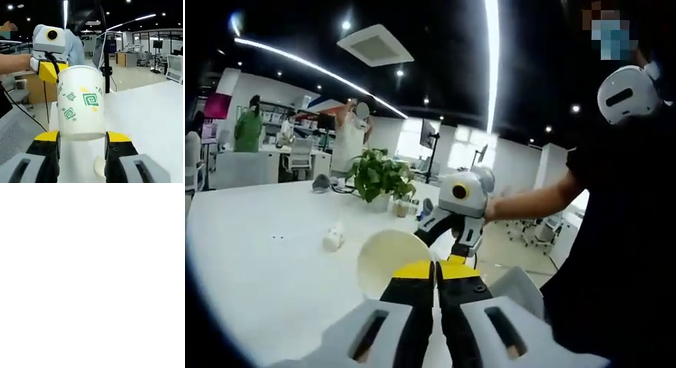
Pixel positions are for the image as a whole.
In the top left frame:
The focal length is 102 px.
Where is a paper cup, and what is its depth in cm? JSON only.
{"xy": [80, 103], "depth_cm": 10.4}
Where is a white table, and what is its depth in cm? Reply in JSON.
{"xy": [160, 113], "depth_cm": 40.0}
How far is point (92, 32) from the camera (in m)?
5.78
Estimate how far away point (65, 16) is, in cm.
353.5
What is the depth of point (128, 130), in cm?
34.8
